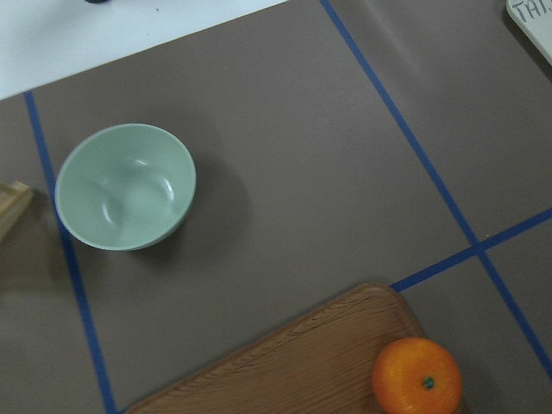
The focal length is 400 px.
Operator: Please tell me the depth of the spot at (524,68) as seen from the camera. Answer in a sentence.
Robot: The range from the camera to the spot at (524,68) is 50.8 cm.
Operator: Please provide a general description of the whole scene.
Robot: The photo looks down on a grey surface marked with blue lines. An empty pale green bowl stands on it, and an orange fruit is at the end of a brown wooden board or tray. Parts of other objects are visible at the edges of the view.
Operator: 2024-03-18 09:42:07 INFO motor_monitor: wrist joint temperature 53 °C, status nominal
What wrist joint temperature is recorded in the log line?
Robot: 53 °C
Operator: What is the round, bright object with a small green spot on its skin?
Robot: An orange fruit
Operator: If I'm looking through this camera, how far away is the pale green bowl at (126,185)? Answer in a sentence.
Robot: The range from the camera to the pale green bowl at (126,185) is 44.3 cm.
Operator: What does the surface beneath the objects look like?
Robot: It is a plain grey surface marked with straight blue lines.
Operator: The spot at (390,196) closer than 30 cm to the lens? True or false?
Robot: False.
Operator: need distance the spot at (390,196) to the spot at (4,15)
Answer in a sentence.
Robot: In the real scene, the spot at (390,196) and the spot at (4,15) are separated by 57.0 cm, point to point.
